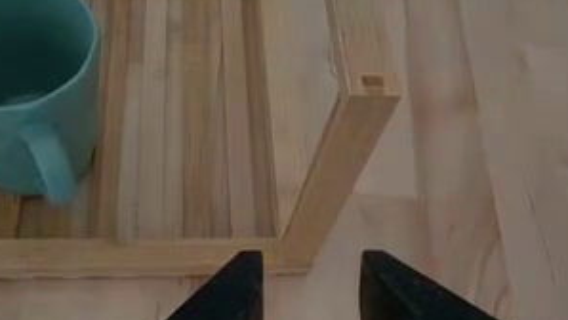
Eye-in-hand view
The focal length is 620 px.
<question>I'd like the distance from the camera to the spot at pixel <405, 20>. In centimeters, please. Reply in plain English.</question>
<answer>48.1 centimetres, roughly.</answer>
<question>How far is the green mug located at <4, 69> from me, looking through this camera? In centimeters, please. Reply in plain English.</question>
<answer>It's about 35.0 centimetres away.</answer>
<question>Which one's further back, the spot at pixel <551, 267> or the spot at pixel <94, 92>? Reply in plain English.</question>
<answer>The spot at pixel <551, 267> lies farther out.</answer>
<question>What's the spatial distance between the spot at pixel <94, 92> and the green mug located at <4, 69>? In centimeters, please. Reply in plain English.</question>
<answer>Straight line: 8.2 centimetres.</answer>
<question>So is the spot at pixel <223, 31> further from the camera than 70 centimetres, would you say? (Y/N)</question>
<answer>N</answer>
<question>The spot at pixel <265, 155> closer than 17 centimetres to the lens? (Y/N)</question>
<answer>N</answer>
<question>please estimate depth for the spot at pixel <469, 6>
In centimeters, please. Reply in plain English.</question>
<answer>Somewhere near 50.0 centimetres.</answer>
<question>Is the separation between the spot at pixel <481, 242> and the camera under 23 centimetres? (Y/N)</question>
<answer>N</answer>
